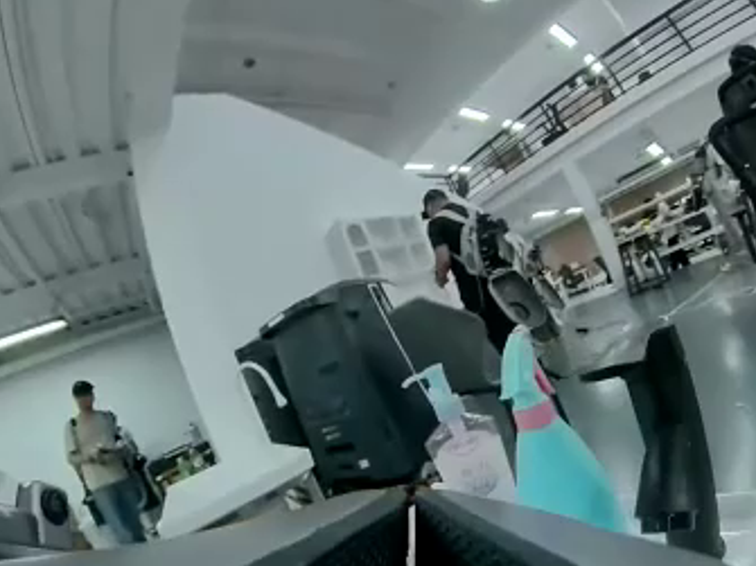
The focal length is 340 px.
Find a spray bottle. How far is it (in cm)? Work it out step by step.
Position in the image: (468, 452)
Endpoints: (427, 450), (495, 425)
Size in pixels = sqrt((495 - 427)^2 + (450 - 425)^2) = 72 px
Real size: about 7.2 cm
Distance = focal length * real size / size in pixels = 340 * 7.2 / 72 = 34.0 cm
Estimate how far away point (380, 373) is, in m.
1.502
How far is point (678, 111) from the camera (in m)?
3.960
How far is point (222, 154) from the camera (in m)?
2.542
